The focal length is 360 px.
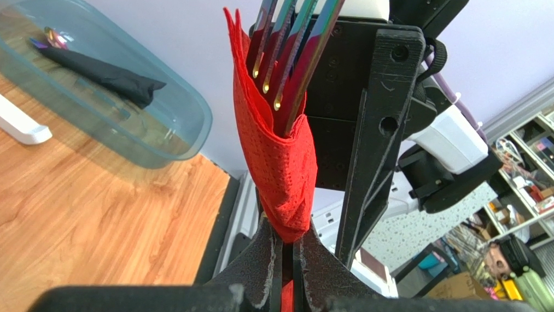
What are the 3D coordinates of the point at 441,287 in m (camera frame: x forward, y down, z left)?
(3.330, 1.280, -1.611)

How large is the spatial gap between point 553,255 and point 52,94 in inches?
189.41

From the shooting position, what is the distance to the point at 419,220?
264.6 centimetres

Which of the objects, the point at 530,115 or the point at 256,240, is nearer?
the point at 256,240

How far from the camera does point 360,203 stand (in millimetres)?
160

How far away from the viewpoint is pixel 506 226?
4.12m

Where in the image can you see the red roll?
[285,172]

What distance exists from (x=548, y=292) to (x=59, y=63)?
4437 millimetres

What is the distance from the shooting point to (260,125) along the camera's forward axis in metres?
0.10

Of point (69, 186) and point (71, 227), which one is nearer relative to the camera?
point (71, 227)

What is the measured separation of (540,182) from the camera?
4191 millimetres

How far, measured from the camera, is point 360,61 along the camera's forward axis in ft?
0.58

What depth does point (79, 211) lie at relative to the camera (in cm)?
49.7

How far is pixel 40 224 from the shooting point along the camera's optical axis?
17.70 inches

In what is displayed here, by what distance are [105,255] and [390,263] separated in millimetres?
2743

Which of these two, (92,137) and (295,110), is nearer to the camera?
(295,110)

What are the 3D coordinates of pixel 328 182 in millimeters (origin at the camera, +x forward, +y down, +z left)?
(220, 17, -33)

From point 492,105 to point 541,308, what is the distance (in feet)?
11.92
